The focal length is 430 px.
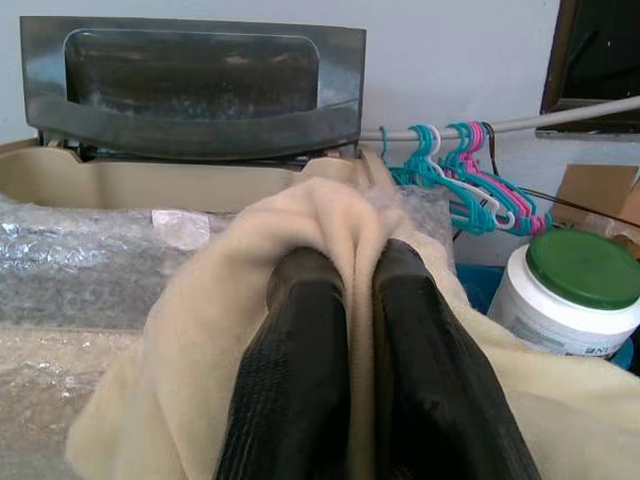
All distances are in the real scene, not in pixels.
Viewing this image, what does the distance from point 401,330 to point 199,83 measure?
52.5cm

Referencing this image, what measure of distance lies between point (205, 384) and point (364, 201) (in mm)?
52

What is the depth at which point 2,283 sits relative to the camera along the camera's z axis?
0.248 metres

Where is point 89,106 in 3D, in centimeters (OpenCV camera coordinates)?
(-28.7, -16.6, 53.3)

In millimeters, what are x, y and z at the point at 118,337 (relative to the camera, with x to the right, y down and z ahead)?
(-109, 53, 234)

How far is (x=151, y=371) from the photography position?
0.301 ft

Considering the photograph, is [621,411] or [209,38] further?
[209,38]

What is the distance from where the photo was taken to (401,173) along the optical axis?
22.66 inches

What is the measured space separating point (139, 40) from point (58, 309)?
1.256ft

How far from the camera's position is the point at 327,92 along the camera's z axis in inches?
20.51

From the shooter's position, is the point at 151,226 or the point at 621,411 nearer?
the point at 621,411

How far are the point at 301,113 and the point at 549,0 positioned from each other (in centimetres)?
44.9

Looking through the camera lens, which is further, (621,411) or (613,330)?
(613,330)

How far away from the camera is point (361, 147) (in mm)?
555

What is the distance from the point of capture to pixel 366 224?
9.1 centimetres

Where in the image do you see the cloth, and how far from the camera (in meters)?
(195, 374), 0.090 meters

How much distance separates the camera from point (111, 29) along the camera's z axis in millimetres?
501

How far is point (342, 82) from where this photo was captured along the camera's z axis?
516mm
